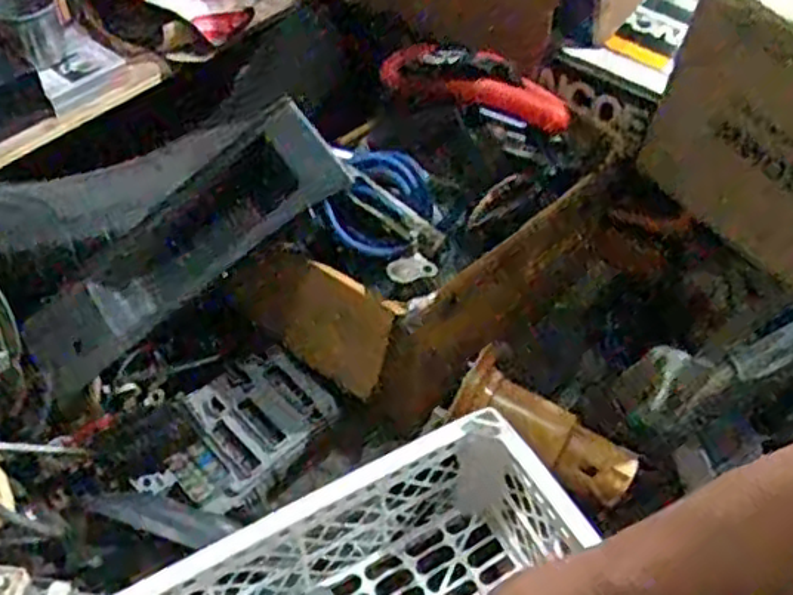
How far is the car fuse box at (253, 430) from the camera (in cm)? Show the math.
Edge pixels: (298, 364), (184, 494)
Real size ≈ 15.6 cm
Size in the image = sqrt((298 - 184)^2 + (494 - 364)^2) = 173 px
Focal length ≈ 840 px
Distance from the camera = focal length * real size / size in the image = 840 * 15.6 / 173 = 75.7 cm
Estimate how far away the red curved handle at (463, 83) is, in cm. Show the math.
Edge pixels: (382, 62), (570, 112)
Real size ≈ 18.3 cm
Size in the image = sqrt((570 - 382)^2 + (112 - 62)^2) = 195 px
Distance from the camera = focal length * real size / size in the image = 840 * 18.3 / 195 = 78.8 cm
